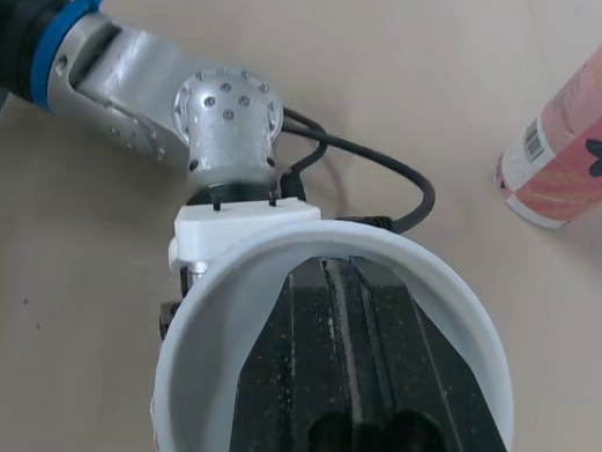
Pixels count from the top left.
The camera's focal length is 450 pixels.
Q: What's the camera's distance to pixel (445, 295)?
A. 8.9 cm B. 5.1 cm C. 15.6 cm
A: A
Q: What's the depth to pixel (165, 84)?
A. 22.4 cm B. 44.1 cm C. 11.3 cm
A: A
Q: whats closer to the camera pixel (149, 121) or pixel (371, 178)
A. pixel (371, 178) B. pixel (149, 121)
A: B
